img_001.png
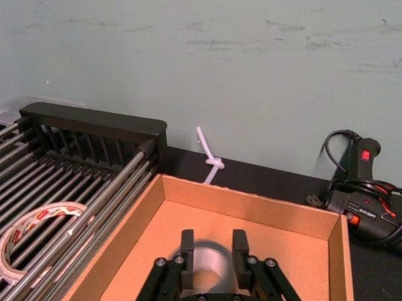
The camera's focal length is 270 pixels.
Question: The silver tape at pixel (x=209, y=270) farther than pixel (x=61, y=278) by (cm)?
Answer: 4.9 cm

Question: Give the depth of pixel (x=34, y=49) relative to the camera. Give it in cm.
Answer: 45.0 cm

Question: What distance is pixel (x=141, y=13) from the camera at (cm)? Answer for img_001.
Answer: 34.0 cm

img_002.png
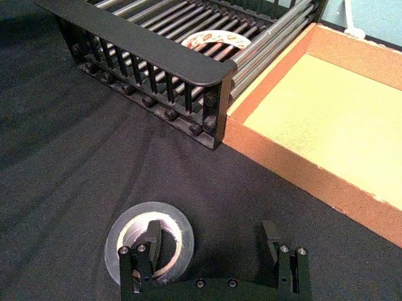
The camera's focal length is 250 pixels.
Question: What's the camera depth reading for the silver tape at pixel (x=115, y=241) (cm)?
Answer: 16.8 cm

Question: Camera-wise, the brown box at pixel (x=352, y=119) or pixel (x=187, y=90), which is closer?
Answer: pixel (x=187, y=90)

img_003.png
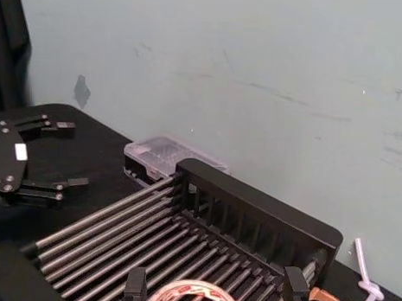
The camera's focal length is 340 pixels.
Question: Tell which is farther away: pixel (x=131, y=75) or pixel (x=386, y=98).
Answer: pixel (x=131, y=75)

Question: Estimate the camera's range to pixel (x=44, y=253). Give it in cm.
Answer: 30.7 cm

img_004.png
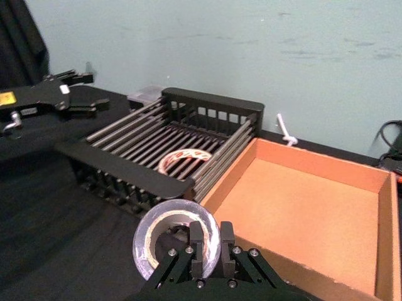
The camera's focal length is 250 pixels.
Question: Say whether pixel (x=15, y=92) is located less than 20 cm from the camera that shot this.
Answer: nope

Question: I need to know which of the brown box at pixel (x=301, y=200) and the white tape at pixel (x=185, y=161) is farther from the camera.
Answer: the white tape

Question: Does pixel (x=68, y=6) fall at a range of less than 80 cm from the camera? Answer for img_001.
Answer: yep

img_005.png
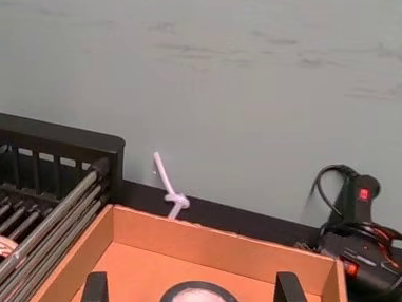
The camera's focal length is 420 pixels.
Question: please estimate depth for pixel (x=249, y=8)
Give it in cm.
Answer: 37.9 cm

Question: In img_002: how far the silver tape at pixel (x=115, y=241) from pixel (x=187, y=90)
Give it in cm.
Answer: 13.1 cm

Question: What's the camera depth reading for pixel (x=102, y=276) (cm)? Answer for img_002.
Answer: 17.2 cm

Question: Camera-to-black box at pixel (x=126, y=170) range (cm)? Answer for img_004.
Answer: 28.2 cm

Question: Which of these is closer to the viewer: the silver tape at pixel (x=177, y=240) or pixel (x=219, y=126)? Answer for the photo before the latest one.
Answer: the silver tape at pixel (x=177, y=240)

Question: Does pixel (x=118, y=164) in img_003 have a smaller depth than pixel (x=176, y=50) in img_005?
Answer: nope

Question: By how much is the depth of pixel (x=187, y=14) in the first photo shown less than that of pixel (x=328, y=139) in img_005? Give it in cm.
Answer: 9.0 cm

